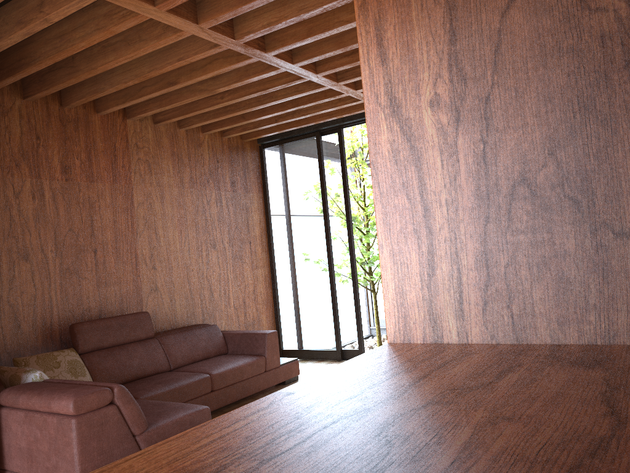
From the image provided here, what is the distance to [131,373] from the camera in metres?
3.76

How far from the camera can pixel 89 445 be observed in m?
2.36

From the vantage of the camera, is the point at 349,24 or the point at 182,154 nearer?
the point at 349,24

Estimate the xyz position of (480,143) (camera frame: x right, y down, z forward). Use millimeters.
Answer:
(215, -132, 751)

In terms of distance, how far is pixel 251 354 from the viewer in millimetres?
4443

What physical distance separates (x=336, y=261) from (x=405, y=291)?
4.60 metres

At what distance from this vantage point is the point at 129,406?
8.33 feet

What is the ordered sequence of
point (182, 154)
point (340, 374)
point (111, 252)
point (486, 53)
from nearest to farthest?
point (340, 374) → point (486, 53) → point (111, 252) → point (182, 154)

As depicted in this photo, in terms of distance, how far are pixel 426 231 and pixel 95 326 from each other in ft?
11.4

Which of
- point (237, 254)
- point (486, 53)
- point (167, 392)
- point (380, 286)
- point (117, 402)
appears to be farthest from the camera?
point (380, 286)

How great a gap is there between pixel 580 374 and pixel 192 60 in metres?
3.16

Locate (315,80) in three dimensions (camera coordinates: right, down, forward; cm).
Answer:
(-6, -113, 388)

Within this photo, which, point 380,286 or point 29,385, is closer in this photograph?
point 29,385

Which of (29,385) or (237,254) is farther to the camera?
(237,254)

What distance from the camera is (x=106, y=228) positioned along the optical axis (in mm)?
4151

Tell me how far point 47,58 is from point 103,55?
308 millimetres

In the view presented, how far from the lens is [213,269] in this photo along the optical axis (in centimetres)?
507

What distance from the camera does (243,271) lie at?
17.8 ft

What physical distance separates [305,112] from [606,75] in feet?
14.1

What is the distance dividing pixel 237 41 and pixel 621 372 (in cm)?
292

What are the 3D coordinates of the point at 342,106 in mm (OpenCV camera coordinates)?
(157, -1131, 4651)

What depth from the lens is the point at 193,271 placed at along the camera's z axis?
15.9 ft

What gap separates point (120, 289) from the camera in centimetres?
420
